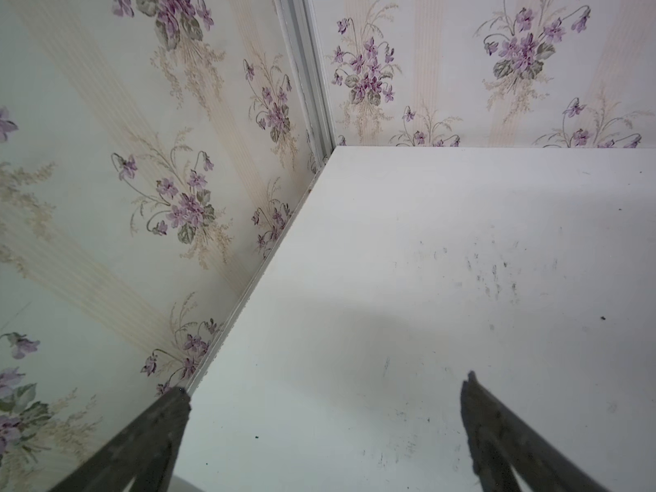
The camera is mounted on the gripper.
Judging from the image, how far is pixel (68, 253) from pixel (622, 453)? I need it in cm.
The distance is about 44.2 centimeters.
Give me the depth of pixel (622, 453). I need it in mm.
Maybe 199 millimeters.
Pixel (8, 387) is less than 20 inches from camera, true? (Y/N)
Y
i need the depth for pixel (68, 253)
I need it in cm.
22.4 centimeters.
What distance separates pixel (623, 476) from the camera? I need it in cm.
19.2 centimeters or so.
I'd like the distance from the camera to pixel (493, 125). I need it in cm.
44.6 centimeters.
